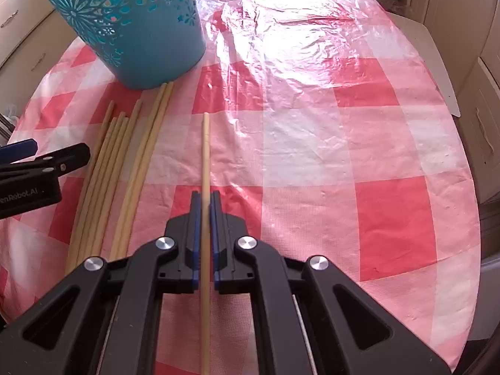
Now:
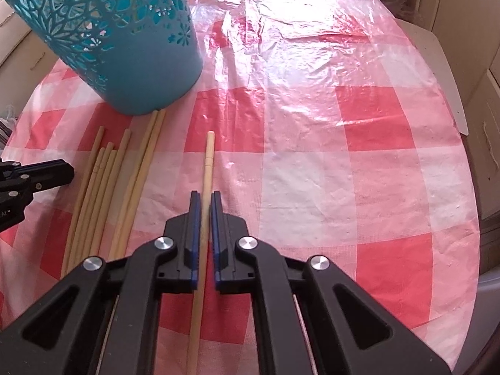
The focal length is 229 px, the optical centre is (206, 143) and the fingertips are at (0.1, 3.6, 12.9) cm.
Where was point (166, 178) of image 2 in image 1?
[176, 136]
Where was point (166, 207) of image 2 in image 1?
[177, 160]
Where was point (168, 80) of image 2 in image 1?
[176, 56]
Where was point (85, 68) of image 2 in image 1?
[103, 42]
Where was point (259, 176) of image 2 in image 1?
[260, 128]
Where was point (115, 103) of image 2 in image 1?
[126, 78]
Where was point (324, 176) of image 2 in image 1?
[318, 127]
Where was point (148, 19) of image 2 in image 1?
out of view
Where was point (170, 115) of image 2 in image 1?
[178, 86]
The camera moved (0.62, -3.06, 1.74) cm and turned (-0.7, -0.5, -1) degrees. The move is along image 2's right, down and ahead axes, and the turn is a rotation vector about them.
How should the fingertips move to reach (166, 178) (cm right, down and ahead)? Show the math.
Match in image 1: (176, 136)
Lens distortion: small
With the camera's turn undone = (176, 136) rotated by (0.7, 0.5, 1) degrees = (178, 133)
Disparity in y = 133 - 178 = -45 px
Pixels from centre = 133 - 143 = -10 px
Depth = (focal length * move down - pixels from centre * move ahead) / disparity = (229 * (-3.06) - (-10) * 1.74) / (-45) = (-700.74 - (-17.4)) / (-45) = -683.34 / (-45) = 15.2 cm
Right of the camera = (x - centre x) * depth / focal length = (166 - 206) * 15.2 / 229 = -2.7 cm
Down from the camera = (y - centre y) * depth / focal length = (178 - 143) * 15.2 / 229 = 2.3 cm
From the fingertips = (right, down, depth) - fingertips = (-2.7, 2.3, 15.2) - (0.1, 3.6, 12.9) = (-2.8, -1.3, 2.3) cm
Would closing now pinch that exact spot? no
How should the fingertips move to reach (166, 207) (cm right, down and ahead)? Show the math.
Match in image 1: (177, 160)
Lens distortion: small
With the camera's turn undone = (177, 160) rotated by (0.7, 0.5, 1) degrees = (179, 157)
Disparity in y = 157 - 207 = -50 px
Pixels from centre = 157 - 143 = 14 px
Depth = (focal length * move down - pixels from centre * move ahead) / disparity = (229 * (-3.06) - 14 * 1.74) / (-50) = (-700.74 - 24.36) / (-50) = -725.1 / (-50) = 14.5 cm
Right of the camera ≈ -2.6 cm
Down from the camera ≈ 4.2 cm
From the fingertips = (right, down, depth) - fingertips = (-2.6, 4.2, 14.5) - (0.1, 3.6, 12.9) = (-2.7, 0.6, 1.6) cm
Would closing now pinch that exact spot? maybe
